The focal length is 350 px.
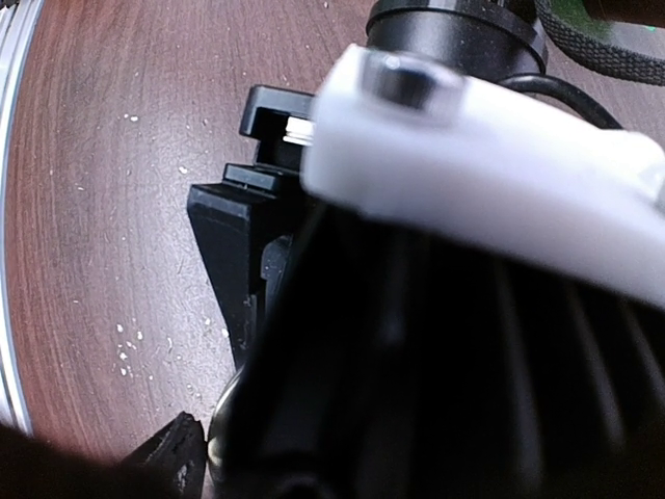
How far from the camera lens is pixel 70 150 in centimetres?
16.9

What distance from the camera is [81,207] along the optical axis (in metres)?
0.17

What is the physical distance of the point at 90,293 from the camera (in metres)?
0.16

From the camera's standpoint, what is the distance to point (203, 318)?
0.511 ft

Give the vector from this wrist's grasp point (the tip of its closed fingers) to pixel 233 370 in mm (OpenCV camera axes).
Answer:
(-50, 3, 61)

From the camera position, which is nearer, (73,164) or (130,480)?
(130,480)

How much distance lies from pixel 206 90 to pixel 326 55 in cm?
6.7

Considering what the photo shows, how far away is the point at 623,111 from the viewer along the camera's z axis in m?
0.16

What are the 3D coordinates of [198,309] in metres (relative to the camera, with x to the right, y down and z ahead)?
(-0.066, 0.029, 0.156)

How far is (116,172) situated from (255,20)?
117 mm

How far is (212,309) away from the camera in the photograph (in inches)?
6.14

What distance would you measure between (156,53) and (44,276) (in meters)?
0.15

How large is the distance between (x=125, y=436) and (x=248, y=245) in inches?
6.10

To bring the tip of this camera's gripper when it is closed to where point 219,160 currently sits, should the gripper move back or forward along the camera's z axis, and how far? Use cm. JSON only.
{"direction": "forward", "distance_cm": 7.1}

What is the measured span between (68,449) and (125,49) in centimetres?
25.9

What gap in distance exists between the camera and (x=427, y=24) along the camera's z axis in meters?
0.08

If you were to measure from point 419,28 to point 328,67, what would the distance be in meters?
0.10

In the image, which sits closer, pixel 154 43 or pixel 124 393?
pixel 124 393

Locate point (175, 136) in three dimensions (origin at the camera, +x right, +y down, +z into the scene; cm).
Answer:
(-8.6, -5.8, 16.6)

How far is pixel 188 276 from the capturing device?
158 mm

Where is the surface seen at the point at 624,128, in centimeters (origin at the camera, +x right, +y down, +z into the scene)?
(17.5, -7.2, 15.6)

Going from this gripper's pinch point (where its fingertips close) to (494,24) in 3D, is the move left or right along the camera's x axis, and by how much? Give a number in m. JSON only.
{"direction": "right", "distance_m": 0.038}

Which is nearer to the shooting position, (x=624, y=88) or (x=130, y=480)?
(x=130, y=480)

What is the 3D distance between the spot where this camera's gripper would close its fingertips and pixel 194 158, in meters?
0.14

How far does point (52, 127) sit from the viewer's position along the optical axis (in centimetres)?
17.2
